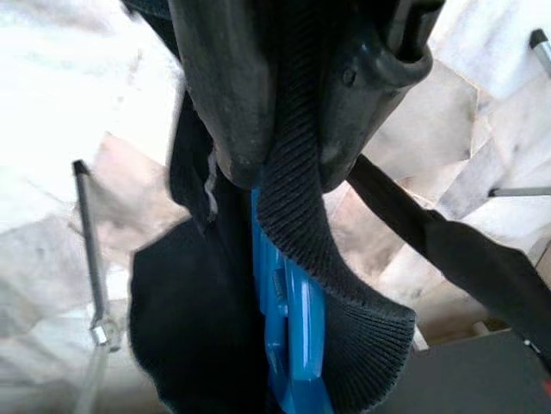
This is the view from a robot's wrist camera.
Q: What distance separates the point at (464, 247) from the camera? A rough figure will do.
A: ~40 cm
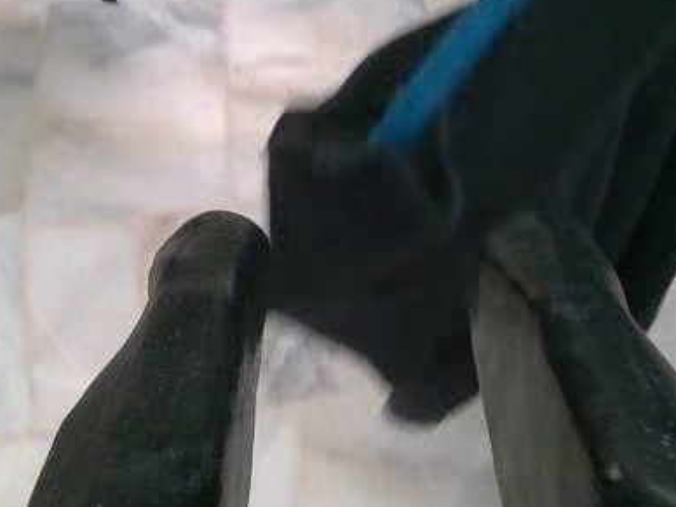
Q: What distance separates the point at (112, 103) from the camera? A rough figure will do.
A: ~92 cm
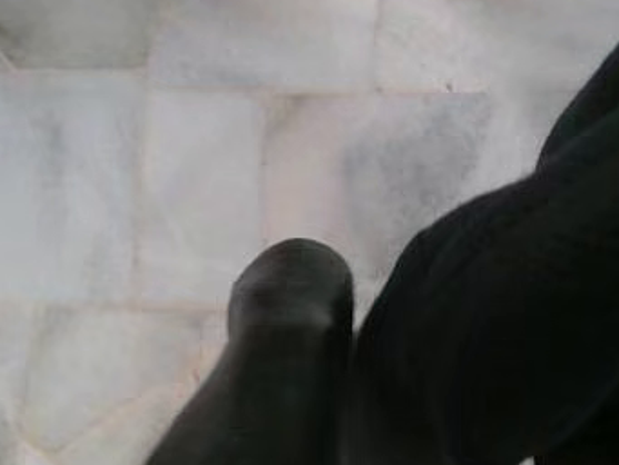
Q: What distance separates the point at (138, 415) from the camera? A rough figure will do.
A: ~76 cm
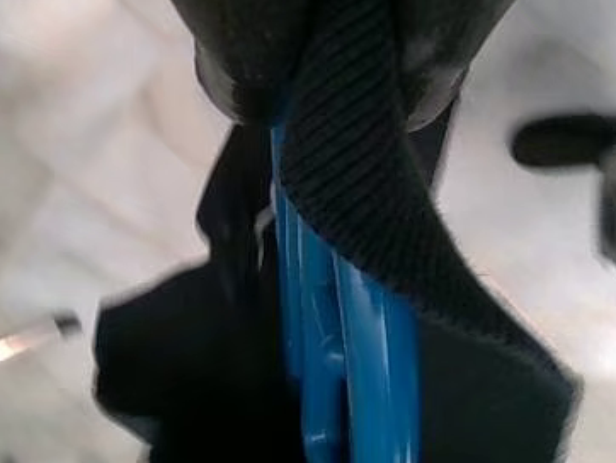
Q: What distance separates the point at (441, 0) from the camera? A rough figure will do.
A: ~6 cm
